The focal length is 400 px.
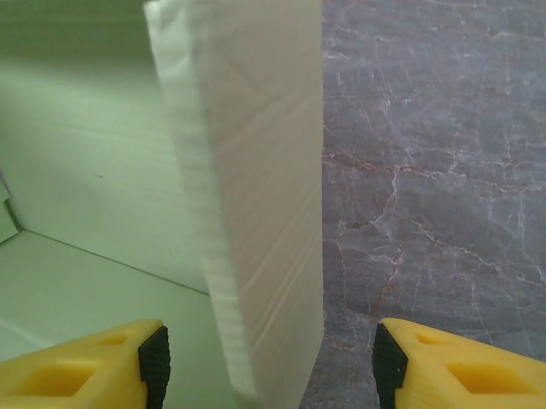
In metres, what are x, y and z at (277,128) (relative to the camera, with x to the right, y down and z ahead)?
(0.001, -0.014, 0.071)

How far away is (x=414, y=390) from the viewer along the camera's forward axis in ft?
0.233

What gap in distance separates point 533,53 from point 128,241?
317 millimetres

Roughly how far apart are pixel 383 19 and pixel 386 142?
13.6 cm

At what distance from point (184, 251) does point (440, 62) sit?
25.0 centimetres

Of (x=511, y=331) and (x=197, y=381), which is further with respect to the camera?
(x=511, y=331)

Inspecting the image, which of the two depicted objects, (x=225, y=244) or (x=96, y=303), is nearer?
(x=225, y=244)

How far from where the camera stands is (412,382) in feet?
0.234

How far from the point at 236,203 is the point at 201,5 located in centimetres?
2.9

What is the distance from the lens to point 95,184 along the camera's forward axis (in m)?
0.138

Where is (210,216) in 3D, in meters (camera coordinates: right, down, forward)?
(-0.009, 0.002, 0.060)

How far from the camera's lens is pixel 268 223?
76 millimetres

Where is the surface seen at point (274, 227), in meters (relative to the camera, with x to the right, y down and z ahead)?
(0.000, 0.004, 0.078)

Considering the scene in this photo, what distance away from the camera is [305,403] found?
17.2cm

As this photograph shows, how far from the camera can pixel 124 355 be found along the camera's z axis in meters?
0.072

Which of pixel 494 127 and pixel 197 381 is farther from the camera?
pixel 494 127

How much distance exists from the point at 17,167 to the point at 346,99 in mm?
200

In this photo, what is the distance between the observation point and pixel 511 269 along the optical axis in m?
0.202

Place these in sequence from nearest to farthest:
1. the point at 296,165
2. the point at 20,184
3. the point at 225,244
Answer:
the point at 225,244 < the point at 296,165 < the point at 20,184

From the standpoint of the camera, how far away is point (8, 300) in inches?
5.76

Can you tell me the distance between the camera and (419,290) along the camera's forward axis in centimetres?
19.8

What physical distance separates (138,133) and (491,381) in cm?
10.6

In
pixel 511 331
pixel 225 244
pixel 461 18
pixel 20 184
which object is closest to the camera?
pixel 225 244
